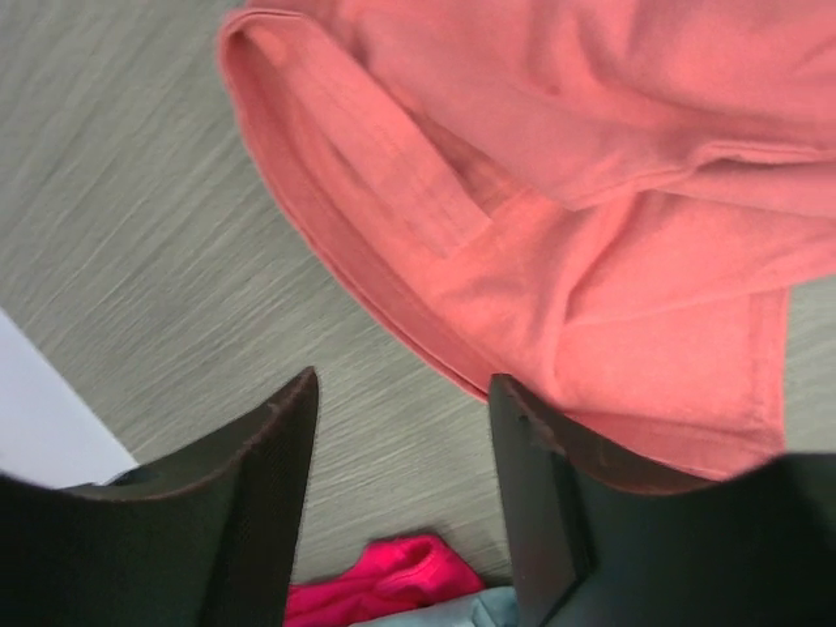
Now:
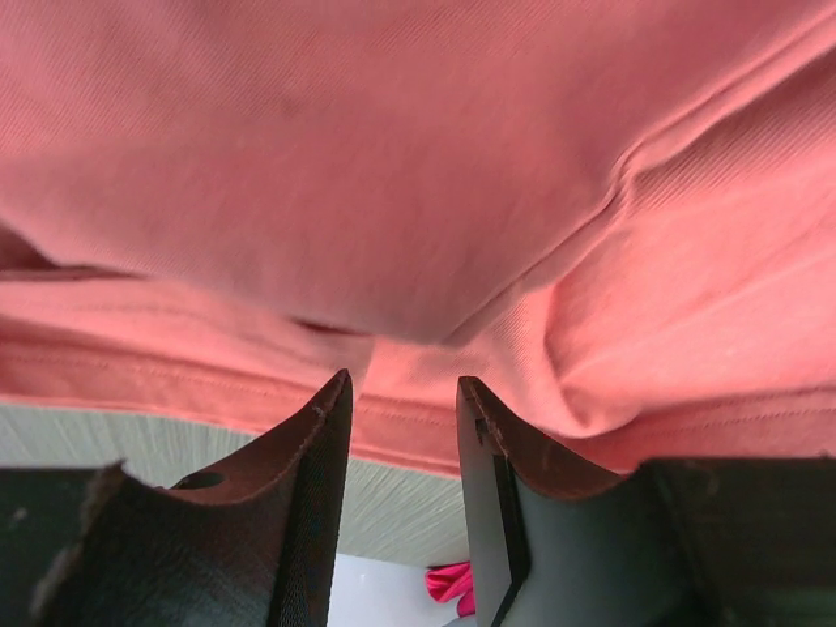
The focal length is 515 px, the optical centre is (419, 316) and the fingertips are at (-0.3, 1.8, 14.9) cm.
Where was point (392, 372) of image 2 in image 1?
[447, 283]
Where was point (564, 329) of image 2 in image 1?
[587, 288]
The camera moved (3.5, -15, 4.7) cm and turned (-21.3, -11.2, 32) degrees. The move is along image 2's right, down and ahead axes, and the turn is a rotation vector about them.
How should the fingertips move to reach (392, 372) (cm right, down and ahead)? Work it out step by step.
In image 1: (447, 283)
Lens distortion: small
Corrected for the turn = (447, 283) rotated by (21.3, 11.2, -32) degrees = (472, 41)
Shift in y = 41 − 372 = -331 px
Pixels from centre = 41 − 316 = -275 px
Depth = (focal length × move down − pixels from centre × move ahead) ÷ shift = (515 × (-15) − (-275) × 4.7) ÷ (-331) = (-7725 − (-1292.5)) ÷ (-331) = -6432.5 ÷ (-331) = 19.4 cm
Right of the camera = (x − centre x) × depth ÷ focal length = (392 − 419) × 19.4 ÷ 515 = -1.0 cm
Down from the camera = (y − centre y) × depth ÷ focal length = (372 − 316) × 19.4 ÷ 515 = 2.1 cm
Offset = (right, down, depth) − fingertips = (-1.0, 2.1, 19.4) − (-0.3, 1.8, 14.9) = (-0.7, 0.3, 4.5) cm
Between the fingers? no
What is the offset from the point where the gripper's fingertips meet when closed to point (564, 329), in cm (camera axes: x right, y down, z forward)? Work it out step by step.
In image 1: (587, 288)
Lens distortion: small
Corrected for the turn = (587, 288) rotated by (21.3, 11.2, -32) degrees = (624, -62)
Shift in y = -62 − 329 = -391 px
Pixels from centre = -62 − 316 = -378 px
Depth = (focal length × move down − pixels from centre × move ahead) ÷ shift = (515 × (-15) − (-378) × 4.7) ÷ (-391) = (-7725 − (-1776.6)) ÷ (-391) = -5948.4 ÷ (-391) = 15.2 cm
Right of the camera = (x − centre x) × depth ÷ focal length = (564 − 419) × 15.2 ÷ 515 = 4.3 cm
Down from the camera = (y − centre y) × depth ÷ focal length = (329 − 316) × 15.2 ÷ 515 = 0.4 cm
Offset = (right, down, depth) − fingertips = (4.3, 0.4, 15.2) − (-0.3, 1.8, 14.9) = (4.6, -1.4, 0.3) cm
Between the fingers? maybe
